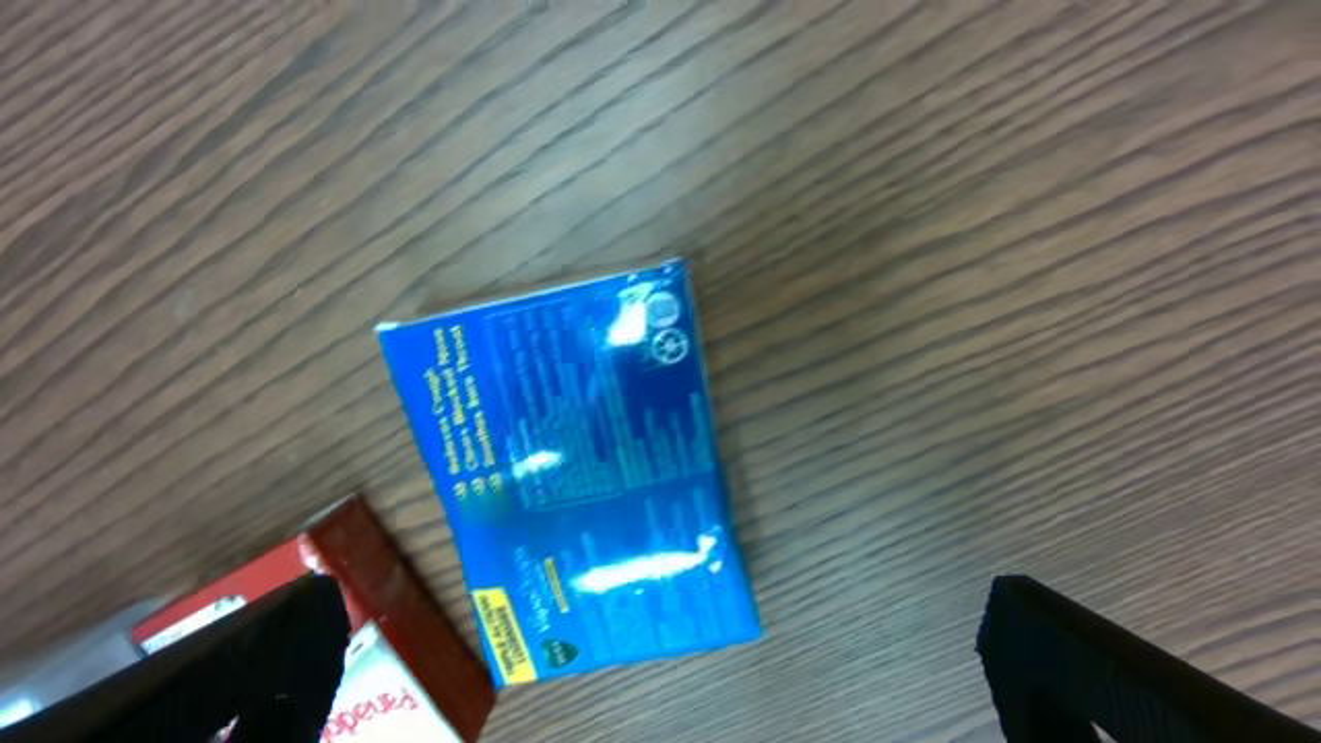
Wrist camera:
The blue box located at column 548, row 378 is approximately 7.5 cm in width.
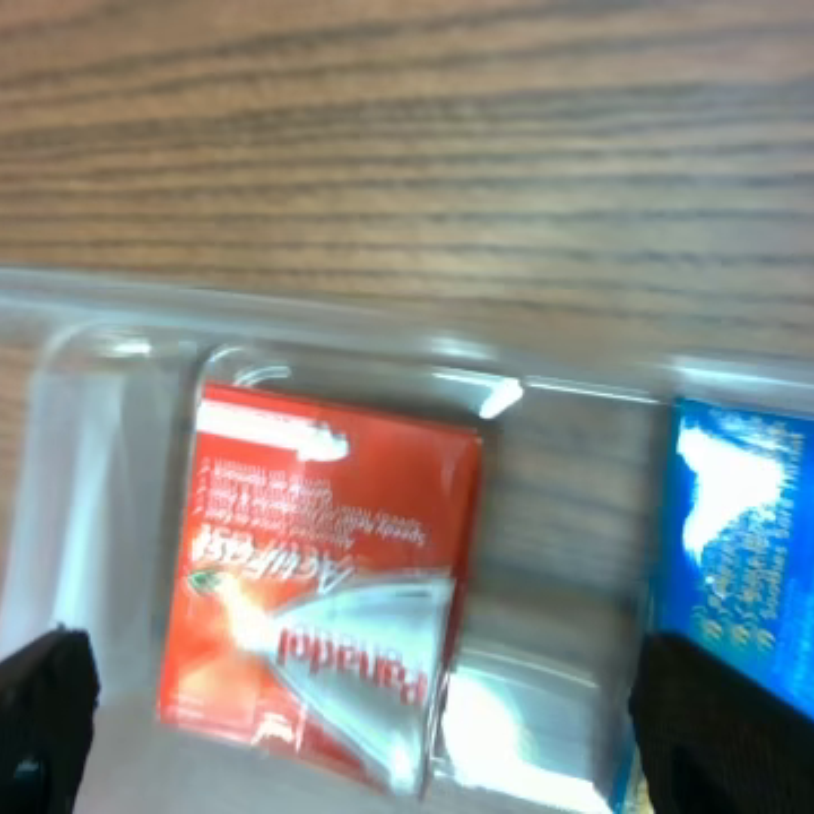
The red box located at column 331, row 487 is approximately 6.9 cm in width.
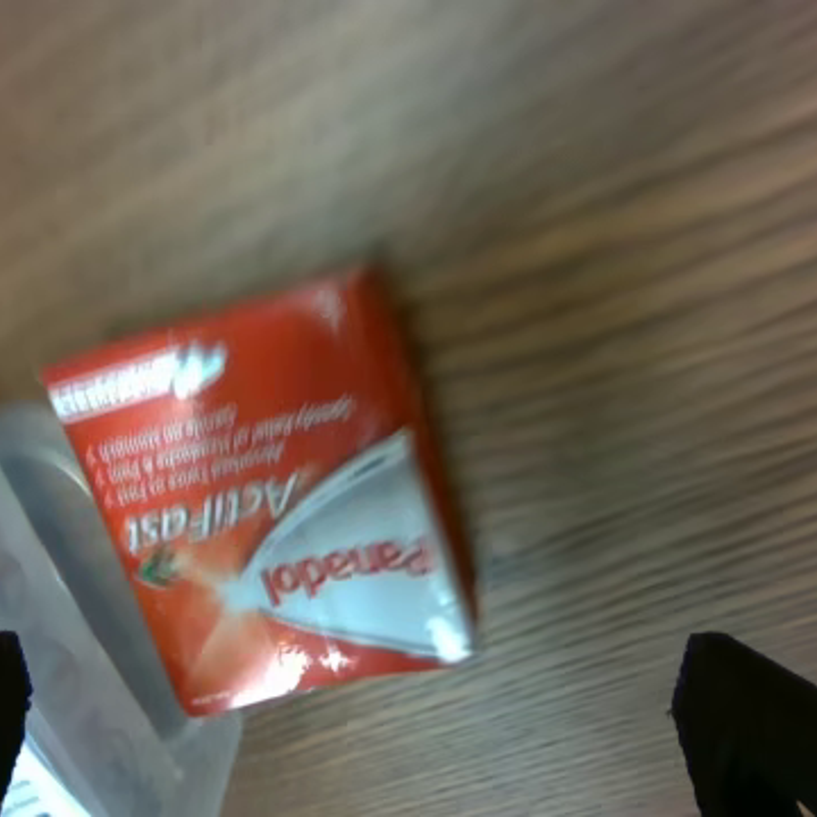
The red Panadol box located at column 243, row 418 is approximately 6.7 cm in width.
